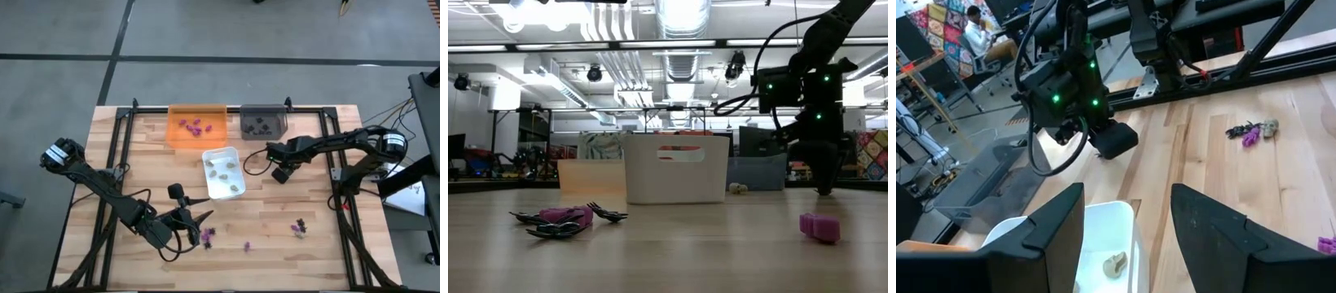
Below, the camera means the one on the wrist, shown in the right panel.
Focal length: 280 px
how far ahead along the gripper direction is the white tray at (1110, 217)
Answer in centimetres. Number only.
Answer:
17.6
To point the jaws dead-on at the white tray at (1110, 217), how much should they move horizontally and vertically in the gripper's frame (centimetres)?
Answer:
0.3 to the left, 13.0 down
